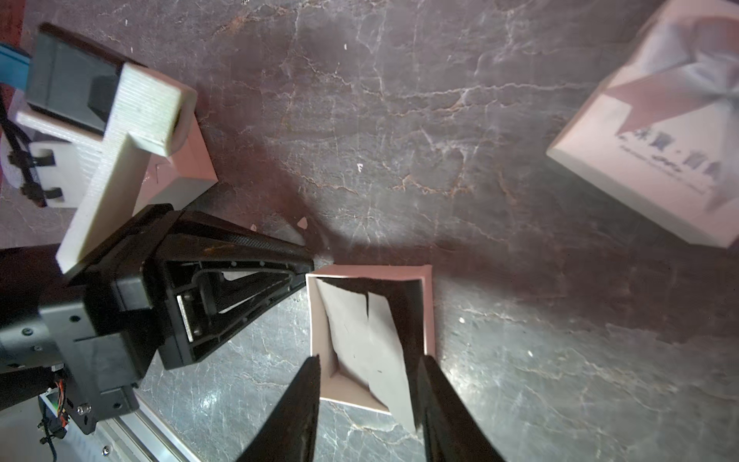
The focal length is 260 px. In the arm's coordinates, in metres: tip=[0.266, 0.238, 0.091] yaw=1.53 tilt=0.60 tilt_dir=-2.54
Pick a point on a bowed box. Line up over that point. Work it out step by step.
Bowed box: pixel (650, 138)
Where the gripper would land: (395, 334)
Gap right in the image ≈ 0.106 m
Gap up in the image ≈ 0.085 m
Image right, in the arm's axes = (cos(yaw), sin(yaw)) = (cos(1.53), sin(1.53)) = (0.041, 0.999)
Image up, in the arm's axes = (-sin(yaw), cos(yaw)) = (-0.999, 0.041)
Move = gap right · image right + gap up · image up = 0.106 · (0.041, 0.999) + 0.085 · (-0.999, 0.041) = (-0.081, 0.109) m
New position = tip + move = (0.266, 0.238) + (-0.081, 0.109) = (0.185, 0.347) m
Distance to move = √((-0.081)² + 0.109²) = 0.136 m
Lined up to begin with (within 0.02 m)? 0.136 ≥ 0.02, so no
